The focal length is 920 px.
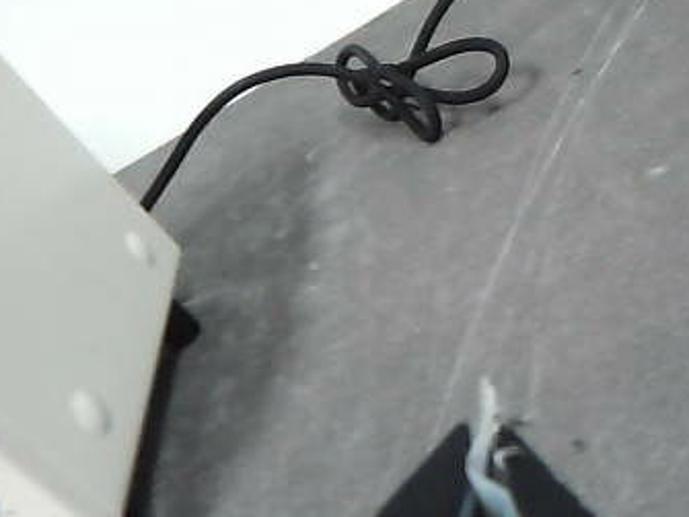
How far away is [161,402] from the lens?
0.459 metres

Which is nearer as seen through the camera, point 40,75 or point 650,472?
point 650,472

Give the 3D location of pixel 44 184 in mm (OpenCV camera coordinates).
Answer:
(-126, -31, 421)

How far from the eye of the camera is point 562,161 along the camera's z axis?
411mm

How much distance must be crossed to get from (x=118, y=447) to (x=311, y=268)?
146 mm

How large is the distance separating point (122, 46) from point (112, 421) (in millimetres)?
459

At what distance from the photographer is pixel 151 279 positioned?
1.503 ft

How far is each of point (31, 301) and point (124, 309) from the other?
0.058 m

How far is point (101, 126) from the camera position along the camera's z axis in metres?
0.798

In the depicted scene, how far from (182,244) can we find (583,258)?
319 millimetres

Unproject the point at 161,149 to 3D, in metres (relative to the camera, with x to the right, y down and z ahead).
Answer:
(-0.148, -0.090, 0.796)

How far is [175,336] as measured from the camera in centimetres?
48.7

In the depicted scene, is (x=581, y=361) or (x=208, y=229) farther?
(x=208, y=229)

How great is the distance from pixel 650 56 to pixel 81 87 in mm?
494

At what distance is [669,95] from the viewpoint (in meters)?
0.400

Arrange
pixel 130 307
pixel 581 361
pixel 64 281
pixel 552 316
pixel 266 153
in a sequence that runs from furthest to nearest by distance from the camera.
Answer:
1. pixel 266 153
2. pixel 130 307
3. pixel 64 281
4. pixel 552 316
5. pixel 581 361

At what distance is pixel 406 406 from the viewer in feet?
1.133

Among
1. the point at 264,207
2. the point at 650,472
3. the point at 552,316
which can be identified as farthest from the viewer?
the point at 264,207

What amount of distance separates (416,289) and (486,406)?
108mm

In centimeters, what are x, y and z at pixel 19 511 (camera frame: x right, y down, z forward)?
(-10.4, 8.3, 32.3)

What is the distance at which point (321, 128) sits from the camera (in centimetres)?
61.9

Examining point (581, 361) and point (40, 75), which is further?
point (40, 75)

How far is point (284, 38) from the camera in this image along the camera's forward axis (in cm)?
75.8
